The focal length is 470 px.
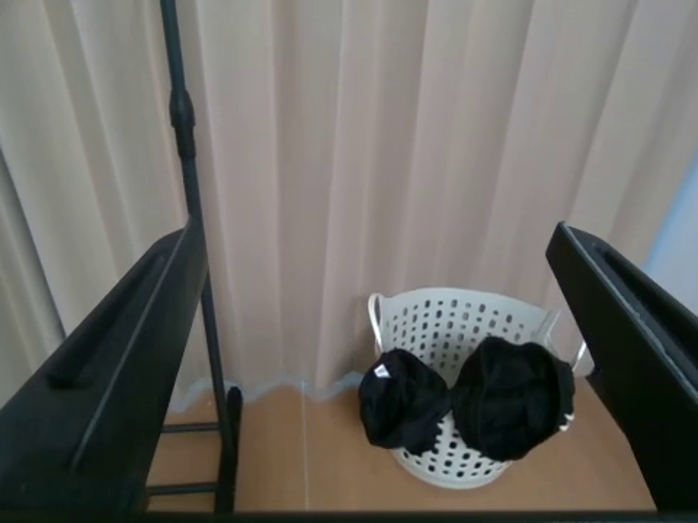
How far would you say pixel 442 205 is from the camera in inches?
41.43

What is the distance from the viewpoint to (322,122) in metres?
0.91

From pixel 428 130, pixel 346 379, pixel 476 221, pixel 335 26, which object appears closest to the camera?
pixel 335 26

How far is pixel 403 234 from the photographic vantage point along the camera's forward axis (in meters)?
1.06

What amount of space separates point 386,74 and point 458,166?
0.25 meters

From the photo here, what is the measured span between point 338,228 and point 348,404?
0.52 m

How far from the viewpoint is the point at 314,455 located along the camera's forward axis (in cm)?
114.4

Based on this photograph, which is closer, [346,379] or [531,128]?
[531,128]

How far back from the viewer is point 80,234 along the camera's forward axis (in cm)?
98.4

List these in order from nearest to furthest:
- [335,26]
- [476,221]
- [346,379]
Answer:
[335,26], [476,221], [346,379]

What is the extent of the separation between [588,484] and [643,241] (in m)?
0.59

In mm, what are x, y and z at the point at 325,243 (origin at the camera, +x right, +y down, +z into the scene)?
(-52, -40, 1040)

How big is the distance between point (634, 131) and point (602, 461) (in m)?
0.80

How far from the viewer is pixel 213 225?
993 mm

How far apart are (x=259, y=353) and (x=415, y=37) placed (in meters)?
0.83

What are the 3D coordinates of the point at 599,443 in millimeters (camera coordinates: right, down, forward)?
(651, 474, 1228)

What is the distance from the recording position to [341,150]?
931 mm

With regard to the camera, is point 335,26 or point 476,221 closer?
point 335,26

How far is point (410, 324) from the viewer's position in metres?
1.22

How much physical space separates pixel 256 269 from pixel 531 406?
64.3 centimetres

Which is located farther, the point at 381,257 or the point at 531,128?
the point at 381,257

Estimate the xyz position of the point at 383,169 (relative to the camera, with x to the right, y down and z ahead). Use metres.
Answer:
(0.072, -0.195, 1.002)

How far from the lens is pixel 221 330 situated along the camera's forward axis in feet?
3.84
